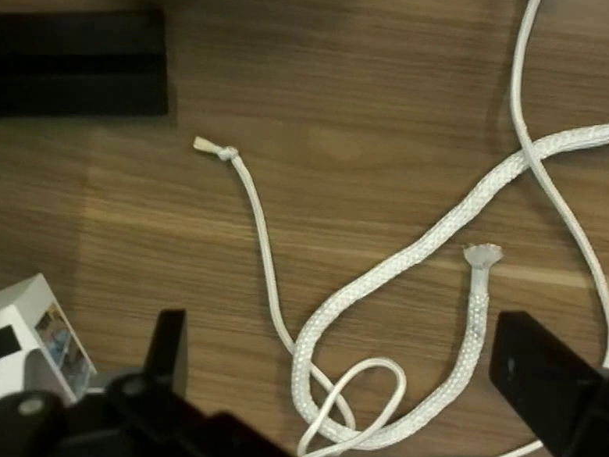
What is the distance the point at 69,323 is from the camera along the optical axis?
40.7 centimetres

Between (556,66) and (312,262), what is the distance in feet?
0.68

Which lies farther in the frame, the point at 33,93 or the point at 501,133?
the point at 501,133

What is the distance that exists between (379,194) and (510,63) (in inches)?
4.64

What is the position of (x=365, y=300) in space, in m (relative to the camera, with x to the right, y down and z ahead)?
(0.045, 0.054, 0.433)

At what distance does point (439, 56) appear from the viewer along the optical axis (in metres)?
0.39

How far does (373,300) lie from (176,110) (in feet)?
0.65

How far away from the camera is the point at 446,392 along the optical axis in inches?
17.65

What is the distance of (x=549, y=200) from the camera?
1.414 feet

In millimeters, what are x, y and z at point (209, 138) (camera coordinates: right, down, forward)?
(-65, -61, 388)

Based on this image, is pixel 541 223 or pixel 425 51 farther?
pixel 541 223

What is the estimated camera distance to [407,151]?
40.8cm

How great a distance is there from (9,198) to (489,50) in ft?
1.11

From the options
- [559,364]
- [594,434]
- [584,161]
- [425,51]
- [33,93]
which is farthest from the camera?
[584,161]

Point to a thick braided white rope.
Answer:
(407,257)

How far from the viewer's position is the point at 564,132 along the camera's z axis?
415 millimetres

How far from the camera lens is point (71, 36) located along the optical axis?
0.35 m

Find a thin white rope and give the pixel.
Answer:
(265, 240)

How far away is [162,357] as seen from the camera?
12.6 centimetres

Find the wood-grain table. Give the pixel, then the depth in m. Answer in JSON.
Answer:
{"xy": [162, 225], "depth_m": 0.398}
